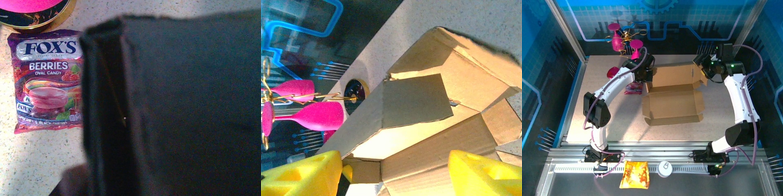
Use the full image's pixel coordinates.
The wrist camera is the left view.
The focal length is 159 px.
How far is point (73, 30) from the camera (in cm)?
25.7
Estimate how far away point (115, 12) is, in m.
0.273
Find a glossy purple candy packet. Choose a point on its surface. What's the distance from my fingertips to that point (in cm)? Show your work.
Where the fingertips would meet: at (132, 156), depth ~ 9.3 cm
Glossy purple candy packet: at (47, 81), depth ~ 22.3 cm
Forward = object depth - fingertip depth = 22.3 - 9.3 = 13.0 cm
Right of the fingertips ~ -11.9 cm
Down from the fingertips ~ -5.7 cm
Total distance = sqrt(forward**2 + right**2 + down**2) = sqrt(13.0**2 + (-11.9)**2 + (-5.7)**2) = 18.5 cm
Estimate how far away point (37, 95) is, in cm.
22.1
